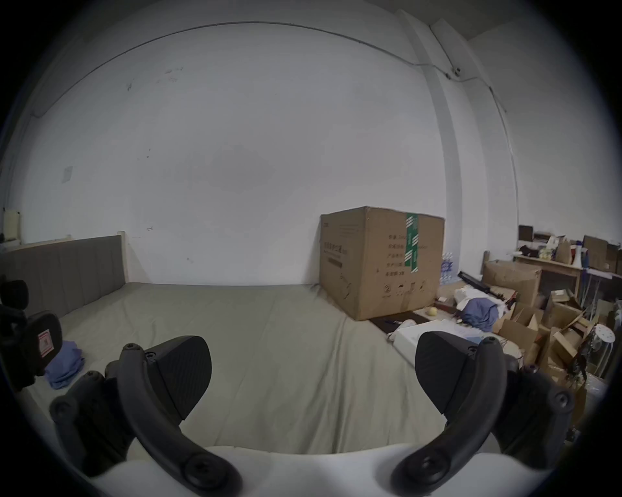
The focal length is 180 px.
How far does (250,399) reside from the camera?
0.317 metres

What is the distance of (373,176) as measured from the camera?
138.1 cm

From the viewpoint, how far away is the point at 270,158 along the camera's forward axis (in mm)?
1166

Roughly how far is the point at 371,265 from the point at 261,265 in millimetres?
774

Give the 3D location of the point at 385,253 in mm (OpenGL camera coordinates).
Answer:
(324, -20, -756)

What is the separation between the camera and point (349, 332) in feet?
2.164

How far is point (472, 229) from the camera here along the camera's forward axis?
4.973 feet

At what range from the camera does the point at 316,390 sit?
0.365 m

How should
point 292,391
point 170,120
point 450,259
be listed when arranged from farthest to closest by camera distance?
1. point 450,259
2. point 170,120
3. point 292,391

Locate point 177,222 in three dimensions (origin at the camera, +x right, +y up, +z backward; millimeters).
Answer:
(-917, 180, -1050)

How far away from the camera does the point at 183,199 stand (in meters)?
1.044

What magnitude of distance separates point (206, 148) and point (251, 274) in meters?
0.962

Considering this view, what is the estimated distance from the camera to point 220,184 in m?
1.103

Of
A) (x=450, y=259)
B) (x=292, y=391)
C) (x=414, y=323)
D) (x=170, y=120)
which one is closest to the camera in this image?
(x=292, y=391)

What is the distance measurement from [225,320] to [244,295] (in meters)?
0.327

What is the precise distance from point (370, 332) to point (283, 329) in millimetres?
341

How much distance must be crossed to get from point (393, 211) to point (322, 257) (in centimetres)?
64.8

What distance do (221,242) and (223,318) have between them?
0.606m

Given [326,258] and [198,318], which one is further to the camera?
[326,258]

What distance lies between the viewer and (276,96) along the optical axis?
110.5 centimetres

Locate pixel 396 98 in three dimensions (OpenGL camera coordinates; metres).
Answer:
(0.896, 1.582, -1.374)

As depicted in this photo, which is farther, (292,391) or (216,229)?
(216,229)

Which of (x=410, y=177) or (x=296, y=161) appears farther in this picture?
(x=410, y=177)
